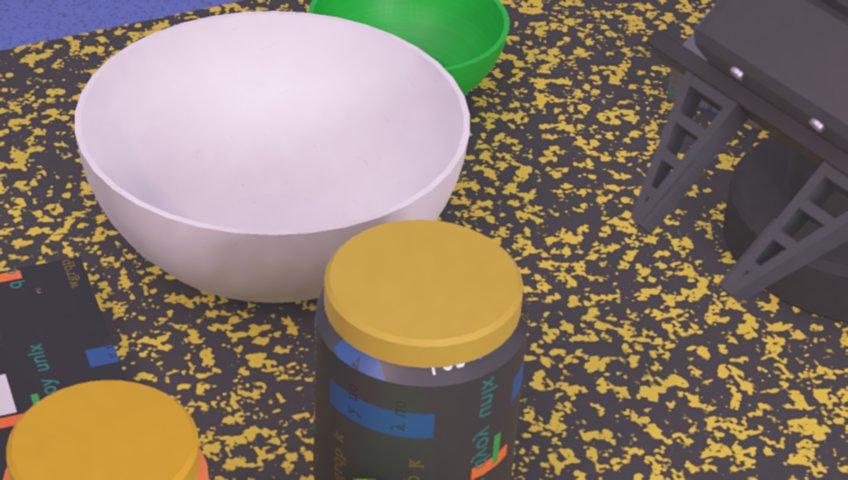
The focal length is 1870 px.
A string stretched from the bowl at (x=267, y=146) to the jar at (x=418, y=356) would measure twelve inches.
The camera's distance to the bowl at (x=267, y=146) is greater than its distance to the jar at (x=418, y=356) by eleven inches.
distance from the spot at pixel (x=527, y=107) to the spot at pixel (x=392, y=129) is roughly five inches
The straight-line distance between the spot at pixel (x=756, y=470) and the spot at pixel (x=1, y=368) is fourteen inches.
